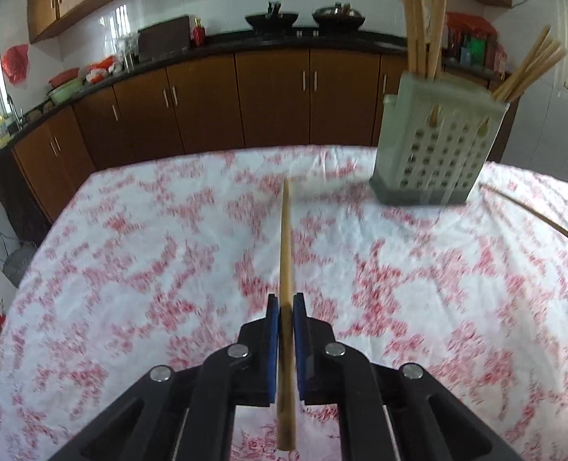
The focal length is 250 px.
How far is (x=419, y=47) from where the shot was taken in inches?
5.07

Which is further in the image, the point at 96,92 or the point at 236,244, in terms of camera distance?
the point at 96,92

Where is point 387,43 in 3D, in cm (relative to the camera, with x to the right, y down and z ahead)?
(75.2, -138.7, 134.9)

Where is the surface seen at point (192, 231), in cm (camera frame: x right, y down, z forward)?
(-9.1, 0.1, 23.9)

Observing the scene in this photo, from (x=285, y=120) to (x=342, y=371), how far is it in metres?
1.402

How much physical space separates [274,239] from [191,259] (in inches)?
3.07

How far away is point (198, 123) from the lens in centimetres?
129.1

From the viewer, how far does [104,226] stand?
253mm

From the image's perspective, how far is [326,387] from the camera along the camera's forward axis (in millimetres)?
66

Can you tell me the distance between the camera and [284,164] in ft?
1.060

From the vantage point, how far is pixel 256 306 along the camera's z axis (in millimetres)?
179

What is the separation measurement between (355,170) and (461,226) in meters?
0.151

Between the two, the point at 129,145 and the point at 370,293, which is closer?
the point at 370,293

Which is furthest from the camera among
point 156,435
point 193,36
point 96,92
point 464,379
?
point 193,36

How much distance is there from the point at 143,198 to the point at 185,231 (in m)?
0.102

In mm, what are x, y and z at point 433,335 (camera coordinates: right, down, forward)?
(112, 77, 152)

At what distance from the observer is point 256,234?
233 millimetres

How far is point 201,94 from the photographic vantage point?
1.169 m

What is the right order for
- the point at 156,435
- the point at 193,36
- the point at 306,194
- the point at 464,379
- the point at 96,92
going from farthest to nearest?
the point at 193,36 > the point at 96,92 > the point at 306,194 > the point at 464,379 > the point at 156,435

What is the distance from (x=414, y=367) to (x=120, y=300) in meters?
0.221

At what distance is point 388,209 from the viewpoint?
0.255 m

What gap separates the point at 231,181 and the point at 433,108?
23.6 cm

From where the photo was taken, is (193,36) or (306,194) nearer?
(306,194)
